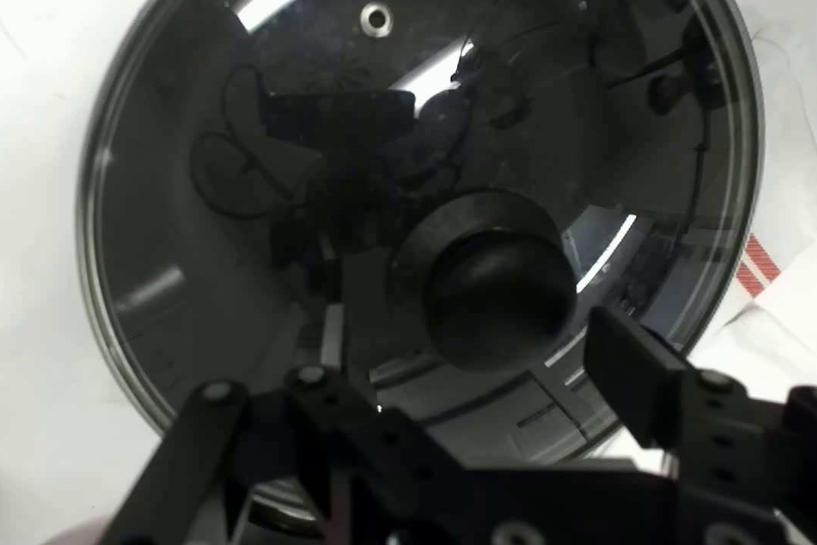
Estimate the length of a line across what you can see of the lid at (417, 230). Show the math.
Physical size ≈ 26.7 cm
Endpoints: (79, 230), (746, 230)
Size in the image = 746 − 79 = 667 px
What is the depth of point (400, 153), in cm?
29.1
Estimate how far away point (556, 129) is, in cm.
29.1
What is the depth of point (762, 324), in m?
0.398
